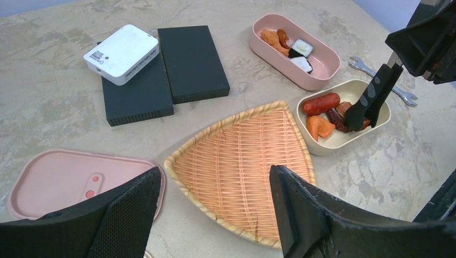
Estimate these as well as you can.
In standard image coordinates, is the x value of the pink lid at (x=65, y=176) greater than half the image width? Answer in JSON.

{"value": "no"}

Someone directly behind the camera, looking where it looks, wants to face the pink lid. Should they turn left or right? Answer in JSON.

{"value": "left"}

